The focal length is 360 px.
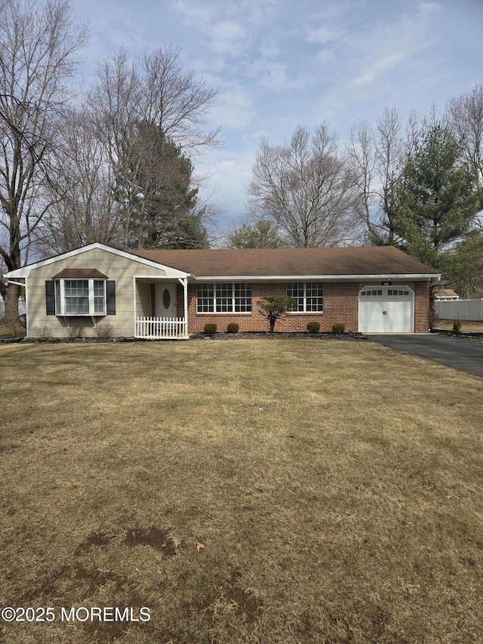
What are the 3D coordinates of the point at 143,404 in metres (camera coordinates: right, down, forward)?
(-1.32, 1.11, 4.85)

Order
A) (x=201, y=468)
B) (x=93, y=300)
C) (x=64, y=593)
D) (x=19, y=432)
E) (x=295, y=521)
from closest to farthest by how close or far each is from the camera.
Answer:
(x=64, y=593) → (x=295, y=521) → (x=201, y=468) → (x=19, y=432) → (x=93, y=300)

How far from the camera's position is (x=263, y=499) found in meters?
2.57

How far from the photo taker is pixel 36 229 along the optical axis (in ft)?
68.8

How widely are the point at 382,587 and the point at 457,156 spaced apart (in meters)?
25.8

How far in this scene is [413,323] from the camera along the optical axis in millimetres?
16516

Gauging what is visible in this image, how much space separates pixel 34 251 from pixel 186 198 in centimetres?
1124

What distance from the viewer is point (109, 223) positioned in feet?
79.0

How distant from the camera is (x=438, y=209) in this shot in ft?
70.4

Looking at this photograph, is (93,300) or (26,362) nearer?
(26,362)

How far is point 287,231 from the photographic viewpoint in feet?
106

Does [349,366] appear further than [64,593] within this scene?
Yes

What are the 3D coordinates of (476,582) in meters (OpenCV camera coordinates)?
(1.19, 1.32, 1.82)

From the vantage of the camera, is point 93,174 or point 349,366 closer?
point 349,366

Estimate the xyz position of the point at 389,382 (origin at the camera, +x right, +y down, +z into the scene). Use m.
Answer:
(2.53, 1.03, 6.13)

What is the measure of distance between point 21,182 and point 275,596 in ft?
75.2

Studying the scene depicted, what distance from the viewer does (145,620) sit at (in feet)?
5.32

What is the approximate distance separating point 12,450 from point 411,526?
3.39 metres

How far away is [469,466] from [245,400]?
8.96ft

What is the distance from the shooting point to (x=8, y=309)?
67.6 ft

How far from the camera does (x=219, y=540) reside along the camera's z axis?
83.7 inches

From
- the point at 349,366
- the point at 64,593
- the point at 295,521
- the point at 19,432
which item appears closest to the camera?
the point at 64,593

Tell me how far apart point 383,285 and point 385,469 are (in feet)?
48.1
